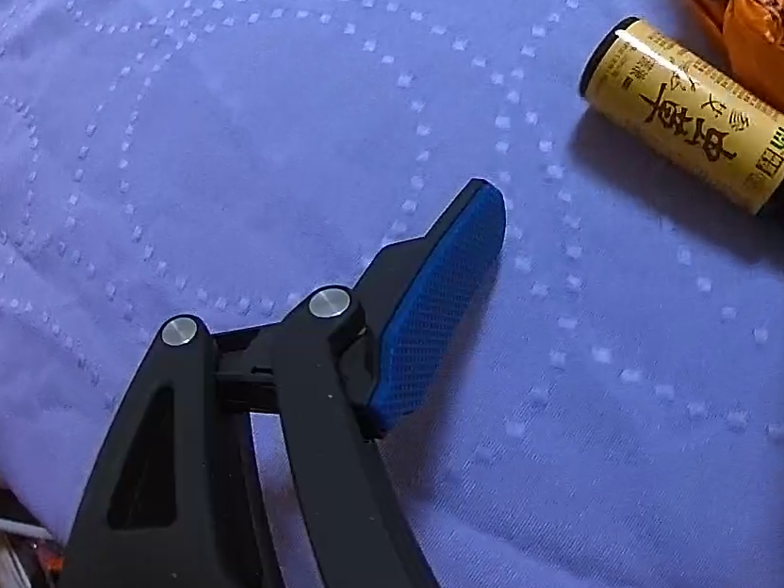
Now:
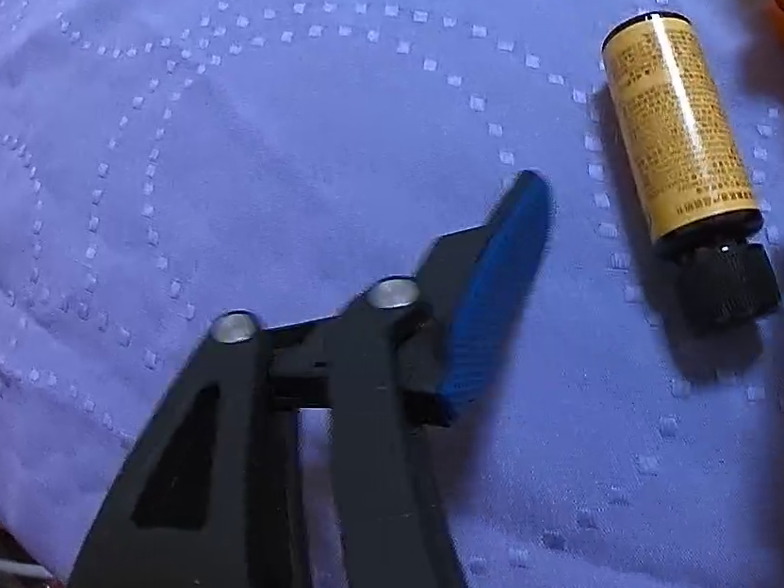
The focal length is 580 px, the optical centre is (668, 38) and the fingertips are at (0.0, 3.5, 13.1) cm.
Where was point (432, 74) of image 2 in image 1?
[371, 54]
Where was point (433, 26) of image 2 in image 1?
[378, 11]
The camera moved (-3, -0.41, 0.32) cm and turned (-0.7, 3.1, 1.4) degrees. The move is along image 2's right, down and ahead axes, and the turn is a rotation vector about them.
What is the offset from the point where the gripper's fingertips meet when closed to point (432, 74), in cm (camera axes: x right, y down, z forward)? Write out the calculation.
In image 1: (371, 54)
Lens distortion: too large to triangulate
Estimated depth ~ 13.6 cm
Right of the camera ~ -5.9 cm
Down from the camera ~ 0.9 cm
Offset = (right, down, depth) - fingertips = (-5.9, 0.9, 13.6) - (0.0, 3.5, 13.1) = (-5.9, -2.6, 0.5) cm
Between the fingers? no
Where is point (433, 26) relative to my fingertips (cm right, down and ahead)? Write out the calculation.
In image 1: (378, 11)
Lens distortion: too large to triangulate
Estimated depth ~ 14.5 cm
Right of the camera ~ -6.2 cm
Down from the camera ~ -0.3 cm
Offset = (right, down, depth) - fingertips = (-6.2, -0.3, 14.5) - (0.0, 3.5, 13.1) = (-6.2, -3.8, 1.4) cm
Between the fingers? no
